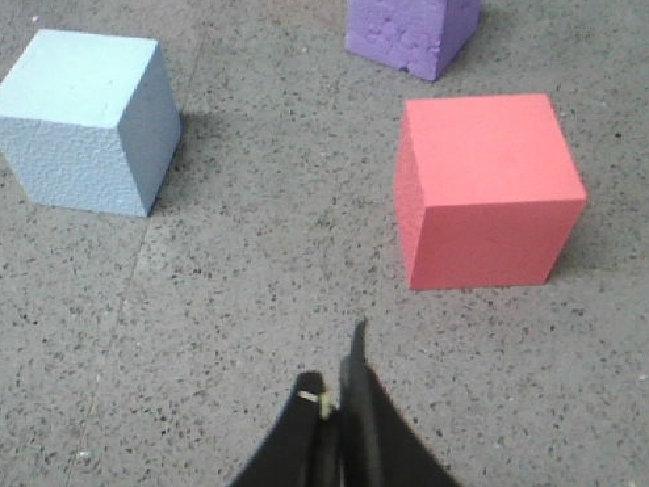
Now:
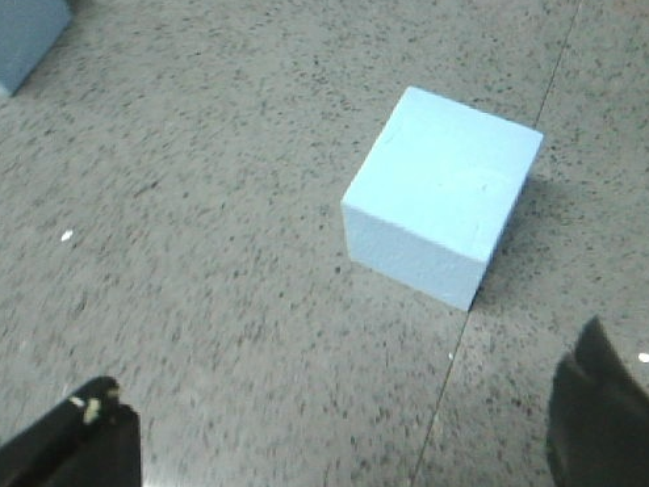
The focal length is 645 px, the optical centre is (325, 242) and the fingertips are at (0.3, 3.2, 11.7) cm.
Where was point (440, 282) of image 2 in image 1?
[106, 184]
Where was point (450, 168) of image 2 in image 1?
[80, 74]
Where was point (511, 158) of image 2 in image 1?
[134, 59]
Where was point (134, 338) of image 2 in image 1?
out of view
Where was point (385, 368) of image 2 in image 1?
[73, 276]
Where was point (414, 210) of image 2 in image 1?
[48, 106]
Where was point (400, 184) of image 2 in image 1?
[35, 92]
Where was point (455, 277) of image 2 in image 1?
[110, 167]
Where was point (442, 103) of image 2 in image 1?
[70, 35]
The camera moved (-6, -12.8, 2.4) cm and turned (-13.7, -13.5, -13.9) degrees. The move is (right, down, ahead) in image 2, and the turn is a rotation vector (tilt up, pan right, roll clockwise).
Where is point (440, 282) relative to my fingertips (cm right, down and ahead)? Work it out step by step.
Match in image 1: (106, 184)
Lens distortion: small
Without the rotation = (106, 184) rotated by (13.7, 13.5, 13.9) degrees = (296, -5)
Shift in y = -5 - 282 = -287 px
Pixels from centre = -5 - 242 = -247 px
Depth = (focal length * move down - pixels from centre * move ahead) / shift = (645 * (-12.8) - (-247) * 2.4) / (-287) = (-8256 - (-592.8)) / (-287) = -7663.2 / (-287) = 26.7 cm
Right of the camera = (x - centre x) * depth / focal length = (440 - 325) * 26.7 / 645 = 4.8 cm
Down from the camera = (y - centre y) * depth / focal length = (282 - 242) * 26.7 / 645 = 1.7 cm
Offset = (right, down, depth) - fingertips = (4.8, 1.7, 26.7) - (0.3, 3.2, 11.7) = (4.5, -1.5, 15.0) cm
If I closed now, would that point be between the fingertips? no
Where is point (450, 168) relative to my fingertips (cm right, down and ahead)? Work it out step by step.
Match in image 1: (80, 74)
Lens distortion: small
Without the rotation = (80, 74) rotated by (13.7, 13.5, 13.9) degrees = (293, -130)
Shift in y = -130 - 168 = -298 px
Pixels from centre = -130 - 242 = -372 px
Depth = (focal length * move down - pixels from centre * move ahead) / shift = (645 * (-12.8) - (-372) * 2.4) / (-298) = (-8256 - (-892.8)) / (-298) = -7363.2 / (-298) = 24.7 cm
Right of the camera = (x - centre x) * depth / focal length = (450 - 325) * 24.7 / 645 = 4.8 cm
Down from the camera = (y - centre y) * depth / focal length = (168 - 242) * 24.7 / 645 = -2.8 cm
Offset = (right, down, depth) - fingertips = (4.8, -2.8, 24.7) - (0.3, 3.2, 11.7) = (4.5, -6.0, 13.0) cm
If I closed now, would that point be between the fingertips? no
